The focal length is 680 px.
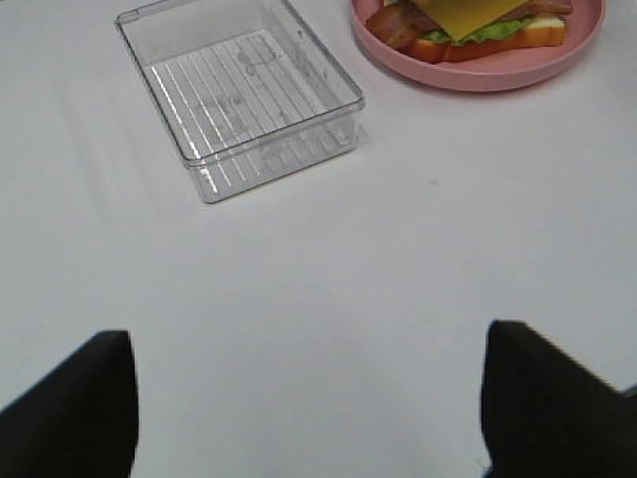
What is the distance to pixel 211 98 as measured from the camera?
0.54 metres

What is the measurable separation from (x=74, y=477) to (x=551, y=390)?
0.214 ft

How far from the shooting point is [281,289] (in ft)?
1.40

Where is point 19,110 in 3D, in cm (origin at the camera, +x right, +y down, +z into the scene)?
(-24.1, -10.3, 54.1)

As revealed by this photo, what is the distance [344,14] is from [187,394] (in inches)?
14.72

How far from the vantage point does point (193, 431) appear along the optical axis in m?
0.38

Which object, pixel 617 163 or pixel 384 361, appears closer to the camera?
pixel 384 361

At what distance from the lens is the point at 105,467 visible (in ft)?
0.34

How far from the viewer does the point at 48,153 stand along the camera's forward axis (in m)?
0.51

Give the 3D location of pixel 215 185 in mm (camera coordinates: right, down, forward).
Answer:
(-71, -37, 465)

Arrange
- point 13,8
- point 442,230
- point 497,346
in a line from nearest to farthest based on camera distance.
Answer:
point 497,346 → point 442,230 → point 13,8

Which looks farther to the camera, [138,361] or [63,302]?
[63,302]

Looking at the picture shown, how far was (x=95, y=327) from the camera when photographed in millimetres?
417

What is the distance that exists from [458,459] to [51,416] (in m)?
0.31

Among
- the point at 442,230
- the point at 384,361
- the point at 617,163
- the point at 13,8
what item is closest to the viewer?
the point at 384,361

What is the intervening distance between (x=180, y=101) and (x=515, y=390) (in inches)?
18.76

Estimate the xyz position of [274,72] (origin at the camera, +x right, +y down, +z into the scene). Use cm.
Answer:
(-3.7, -13.9, 55.9)

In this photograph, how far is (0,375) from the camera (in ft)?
1.31

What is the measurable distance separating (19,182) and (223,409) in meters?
0.24

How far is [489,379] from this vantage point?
11.9 cm

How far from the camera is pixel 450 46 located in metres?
0.53

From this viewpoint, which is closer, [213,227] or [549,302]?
[549,302]

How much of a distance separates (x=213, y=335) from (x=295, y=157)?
14.1cm
